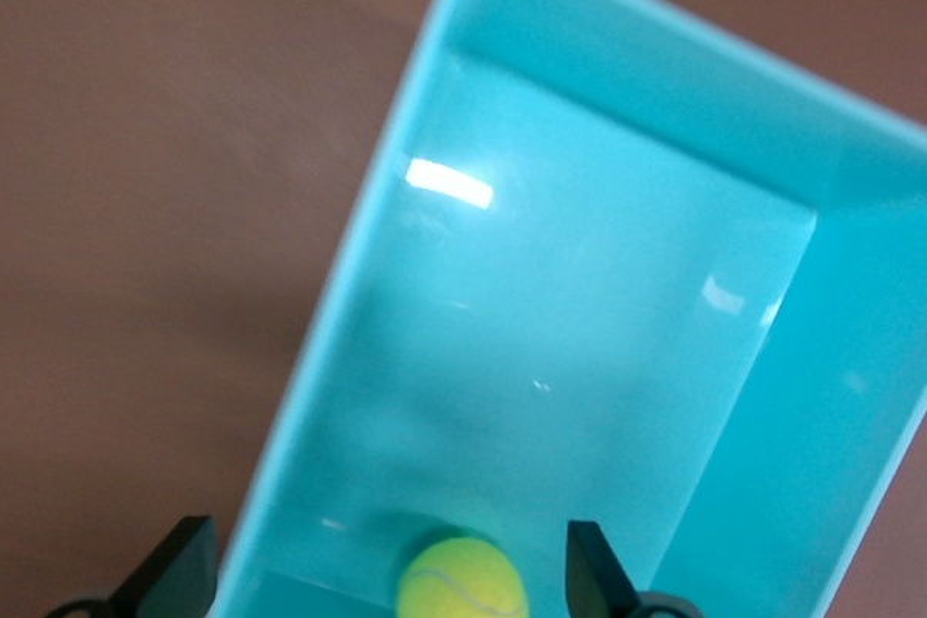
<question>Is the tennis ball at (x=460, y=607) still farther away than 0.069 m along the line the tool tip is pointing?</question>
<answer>Yep.</answer>
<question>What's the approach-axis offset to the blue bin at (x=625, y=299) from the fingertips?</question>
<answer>16.6 cm.</answer>
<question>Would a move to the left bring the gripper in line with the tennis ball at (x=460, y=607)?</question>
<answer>Nope.</answer>
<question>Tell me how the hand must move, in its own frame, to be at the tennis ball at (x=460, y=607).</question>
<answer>2.4 cm to the right, 9.4 cm down and 11.2 cm forward.</answer>
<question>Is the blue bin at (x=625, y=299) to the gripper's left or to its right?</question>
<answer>Right.</answer>
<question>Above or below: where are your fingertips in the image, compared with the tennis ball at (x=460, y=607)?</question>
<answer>Above.</answer>
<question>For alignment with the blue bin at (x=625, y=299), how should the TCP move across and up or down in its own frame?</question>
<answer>11.5 cm to the right and 5.0 cm up.</answer>
